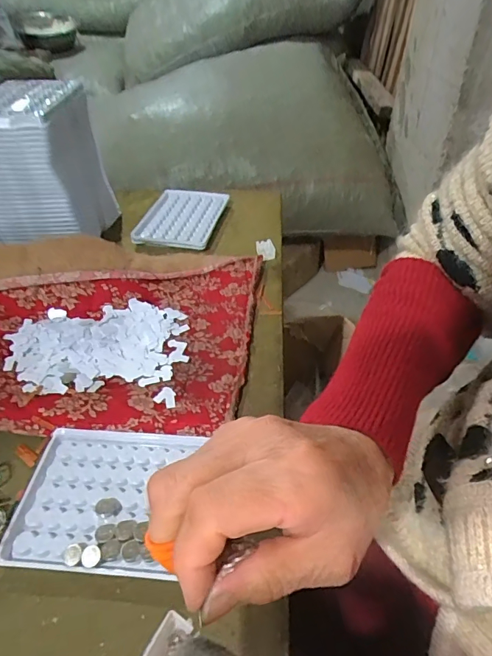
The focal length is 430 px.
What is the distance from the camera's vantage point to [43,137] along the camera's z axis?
1.199 feet

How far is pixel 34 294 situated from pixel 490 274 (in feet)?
1.221

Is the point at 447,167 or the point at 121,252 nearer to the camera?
the point at 121,252

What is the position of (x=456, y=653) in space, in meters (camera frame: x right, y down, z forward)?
(0.119, 0.184, 0.242)

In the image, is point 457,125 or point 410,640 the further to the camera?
point 457,125

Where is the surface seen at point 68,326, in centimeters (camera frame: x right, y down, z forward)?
(-15.8, -0.1, 38.1)

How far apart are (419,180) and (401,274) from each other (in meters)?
1.125

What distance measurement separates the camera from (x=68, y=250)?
1.287ft

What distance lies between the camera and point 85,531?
26.5 centimetres

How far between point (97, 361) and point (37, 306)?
0.090 metres

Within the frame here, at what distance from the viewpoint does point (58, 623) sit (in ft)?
0.765

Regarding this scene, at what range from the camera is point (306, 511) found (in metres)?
0.157

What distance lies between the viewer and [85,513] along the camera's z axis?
0.899 feet

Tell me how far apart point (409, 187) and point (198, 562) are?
4.577 ft

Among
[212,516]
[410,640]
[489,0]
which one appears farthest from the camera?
[489,0]

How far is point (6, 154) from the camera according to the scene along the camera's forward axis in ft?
1.220

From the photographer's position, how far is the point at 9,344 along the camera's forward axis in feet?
1.213

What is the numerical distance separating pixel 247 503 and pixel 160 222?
431 millimetres

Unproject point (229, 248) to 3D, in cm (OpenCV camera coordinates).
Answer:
(-2.0, -9.7, 52.6)

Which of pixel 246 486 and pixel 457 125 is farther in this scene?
pixel 457 125

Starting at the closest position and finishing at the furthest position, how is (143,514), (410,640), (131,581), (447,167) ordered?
(131,581), (143,514), (410,640), (447,167)

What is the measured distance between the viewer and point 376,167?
4.938ft

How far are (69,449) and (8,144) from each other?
0.262 meters
